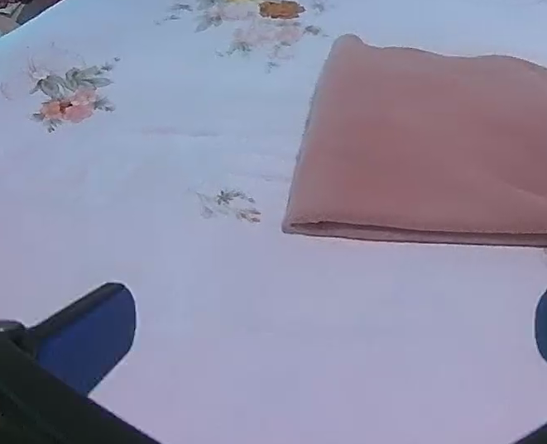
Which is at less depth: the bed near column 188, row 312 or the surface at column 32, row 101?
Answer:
the bed near column 188, row 312
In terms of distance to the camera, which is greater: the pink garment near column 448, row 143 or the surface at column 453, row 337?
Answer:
the pink garment near column 448, row 143
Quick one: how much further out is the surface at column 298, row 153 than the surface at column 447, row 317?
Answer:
approximately 12.3cm
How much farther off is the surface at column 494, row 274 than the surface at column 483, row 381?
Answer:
approximately 6.5cm
